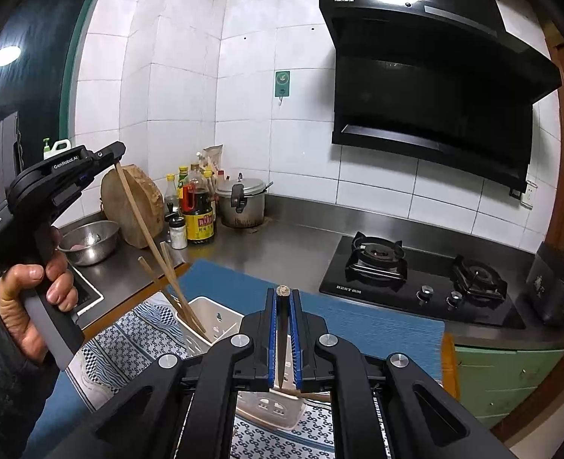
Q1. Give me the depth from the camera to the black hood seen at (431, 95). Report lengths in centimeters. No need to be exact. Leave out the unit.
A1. 62

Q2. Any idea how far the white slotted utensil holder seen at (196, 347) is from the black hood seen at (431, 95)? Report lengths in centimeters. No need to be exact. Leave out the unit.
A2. 101

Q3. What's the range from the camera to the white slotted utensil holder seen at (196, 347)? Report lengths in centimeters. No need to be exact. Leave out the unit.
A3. 26

